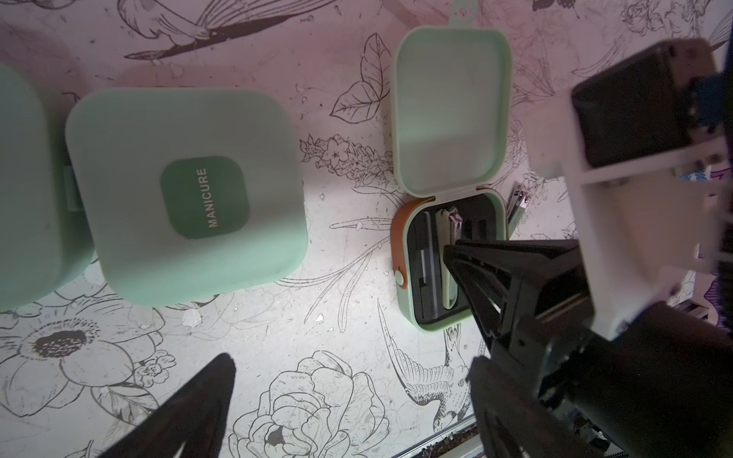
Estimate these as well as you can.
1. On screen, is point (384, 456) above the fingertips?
no
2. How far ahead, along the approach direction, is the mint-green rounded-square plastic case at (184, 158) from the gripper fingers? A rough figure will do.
7 cm
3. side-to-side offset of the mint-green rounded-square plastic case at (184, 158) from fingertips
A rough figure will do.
left by 9 cm
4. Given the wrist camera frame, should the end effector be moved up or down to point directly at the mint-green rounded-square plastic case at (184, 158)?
up
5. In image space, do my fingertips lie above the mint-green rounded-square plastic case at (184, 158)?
no
